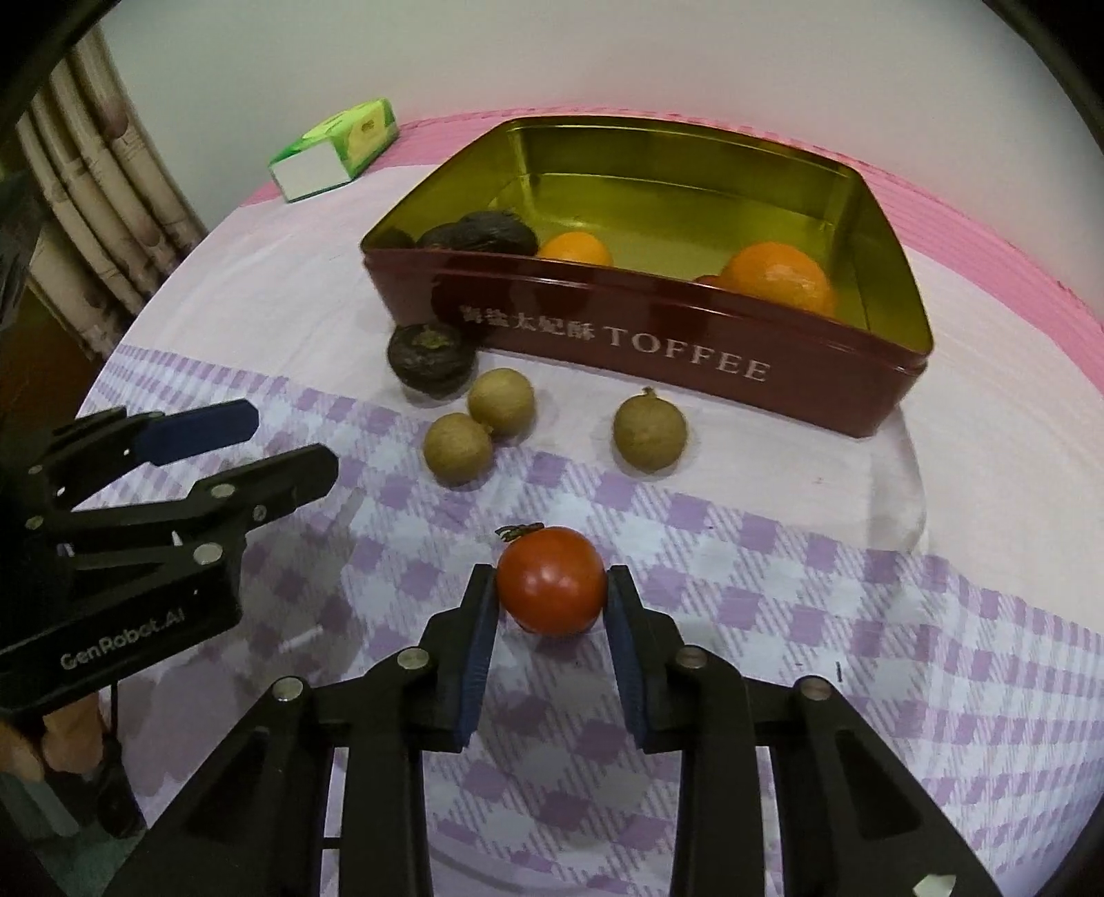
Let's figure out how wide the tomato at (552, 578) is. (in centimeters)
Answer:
3.0 centimeters.
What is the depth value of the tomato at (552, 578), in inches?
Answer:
4.2 inches.
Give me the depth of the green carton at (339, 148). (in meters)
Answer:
0.287 meters.
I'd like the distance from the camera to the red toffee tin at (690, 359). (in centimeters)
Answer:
14.3 centimeters.
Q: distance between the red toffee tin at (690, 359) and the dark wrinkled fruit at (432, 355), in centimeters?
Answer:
9.6 centimeters.
